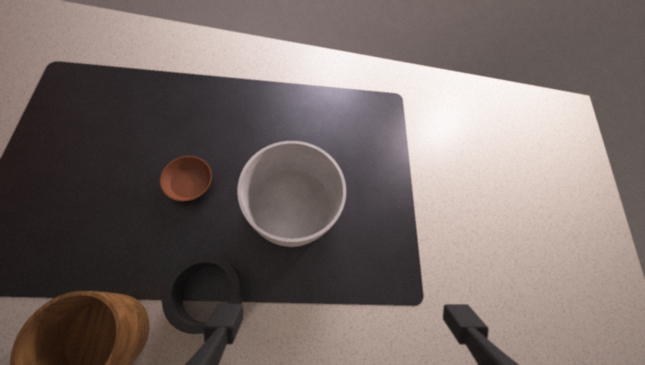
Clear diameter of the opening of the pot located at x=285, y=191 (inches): 5.6 inches
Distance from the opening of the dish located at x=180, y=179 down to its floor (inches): 0.6 inches
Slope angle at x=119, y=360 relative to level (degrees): 89°
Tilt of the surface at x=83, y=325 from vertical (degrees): 90°
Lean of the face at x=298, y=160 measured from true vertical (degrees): 6°
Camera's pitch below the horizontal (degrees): 67°
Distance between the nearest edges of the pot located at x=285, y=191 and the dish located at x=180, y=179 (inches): 2.5 inches
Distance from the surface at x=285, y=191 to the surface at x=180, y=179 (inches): 6.8 inches
